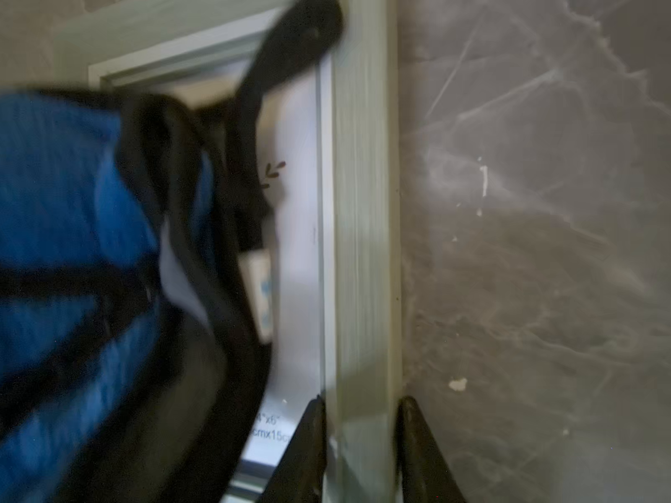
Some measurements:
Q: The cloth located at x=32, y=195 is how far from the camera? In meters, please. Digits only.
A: 0.076
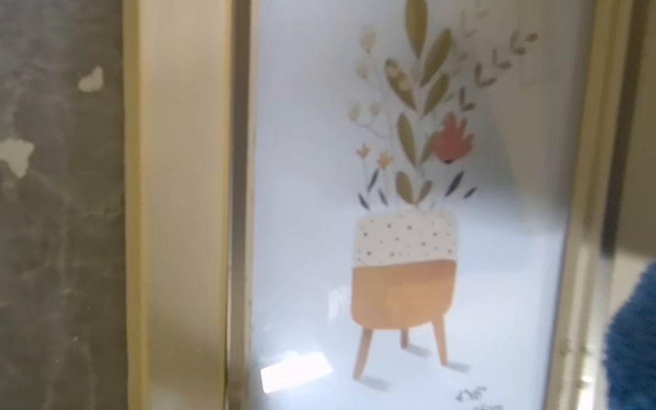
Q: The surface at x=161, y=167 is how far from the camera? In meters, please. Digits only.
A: 0.084
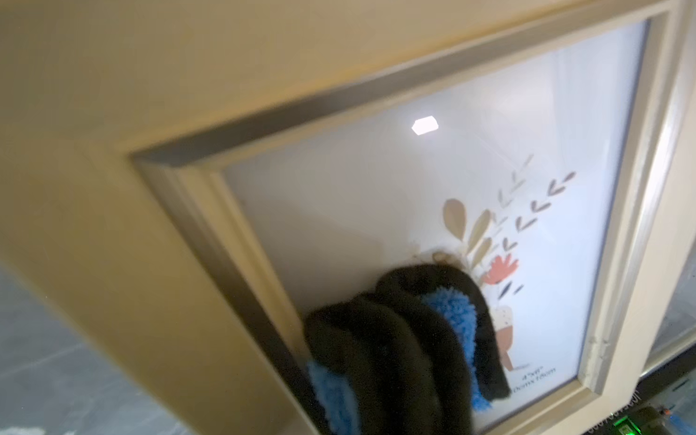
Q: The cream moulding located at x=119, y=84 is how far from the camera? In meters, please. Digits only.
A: 0.047
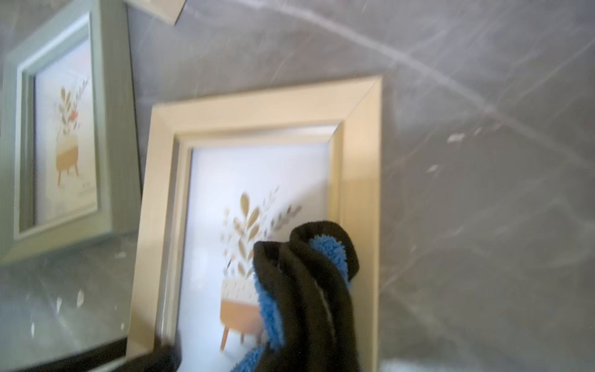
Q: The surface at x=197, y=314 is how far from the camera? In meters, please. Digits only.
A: 0.132
